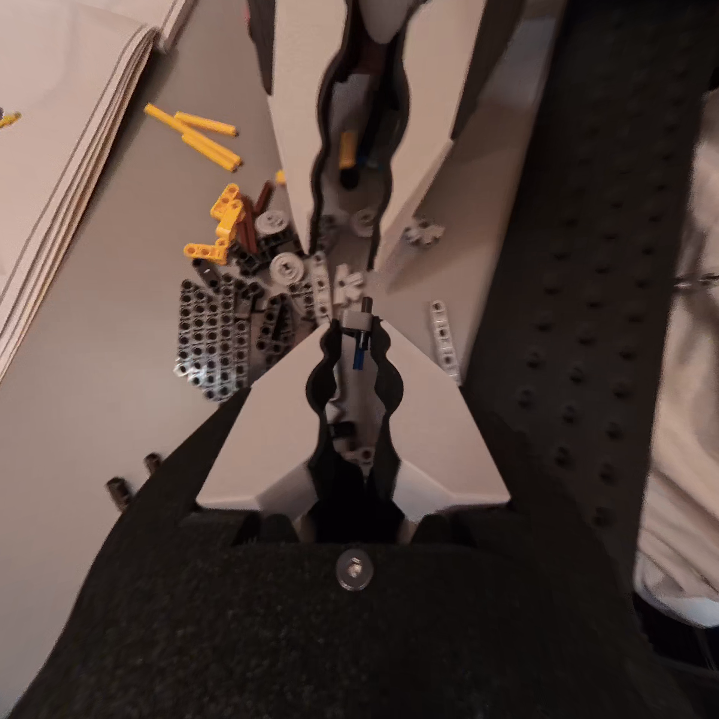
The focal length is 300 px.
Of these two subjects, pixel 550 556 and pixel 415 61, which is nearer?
pixel 550 556

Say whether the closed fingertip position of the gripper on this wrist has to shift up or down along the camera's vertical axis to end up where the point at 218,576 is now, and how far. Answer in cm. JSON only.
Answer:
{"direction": "down", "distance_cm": 4.9}

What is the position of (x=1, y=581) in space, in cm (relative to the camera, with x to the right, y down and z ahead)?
(-17.4, 10.8, 14.7)

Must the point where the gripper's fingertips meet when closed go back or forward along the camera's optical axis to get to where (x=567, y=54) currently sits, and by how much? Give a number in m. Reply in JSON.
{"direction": "forward", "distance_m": 0.051}

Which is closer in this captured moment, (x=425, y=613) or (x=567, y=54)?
(x=425, y=613)

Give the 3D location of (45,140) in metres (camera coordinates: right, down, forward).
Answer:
(-0.190, -0.132, 0.182)

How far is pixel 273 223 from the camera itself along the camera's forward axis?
180 mm

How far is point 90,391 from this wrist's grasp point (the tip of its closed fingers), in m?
0.151

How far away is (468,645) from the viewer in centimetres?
4.2

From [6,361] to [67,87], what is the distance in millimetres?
173

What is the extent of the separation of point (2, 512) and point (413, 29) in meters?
0.283

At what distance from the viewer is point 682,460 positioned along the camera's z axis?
0.583ft

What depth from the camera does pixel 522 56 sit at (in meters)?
0.218

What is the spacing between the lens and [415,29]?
0.353 ft

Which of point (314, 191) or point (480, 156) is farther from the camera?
point (480, 156)

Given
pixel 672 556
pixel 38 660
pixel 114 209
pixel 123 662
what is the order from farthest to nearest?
1. pixel 672 556
2. pixel 114 209
3. pixel 38 660
4. pixel 123 662

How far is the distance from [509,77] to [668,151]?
0.114m

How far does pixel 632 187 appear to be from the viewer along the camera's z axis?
180 millimetres

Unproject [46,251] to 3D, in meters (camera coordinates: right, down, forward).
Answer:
(-0.179, -0.062, 0.172)

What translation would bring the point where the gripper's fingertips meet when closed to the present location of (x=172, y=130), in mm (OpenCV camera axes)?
(-122, -134, 43)

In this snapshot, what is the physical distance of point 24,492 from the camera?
0.507 feet

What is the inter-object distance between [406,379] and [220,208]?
0.163 m

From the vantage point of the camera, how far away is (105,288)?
0.176 meters

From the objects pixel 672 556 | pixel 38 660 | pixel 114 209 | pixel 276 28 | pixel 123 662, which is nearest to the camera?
pixel 123 662

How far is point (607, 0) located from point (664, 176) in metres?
0.136

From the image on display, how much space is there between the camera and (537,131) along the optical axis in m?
0.198

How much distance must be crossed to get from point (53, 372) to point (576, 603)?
237mm
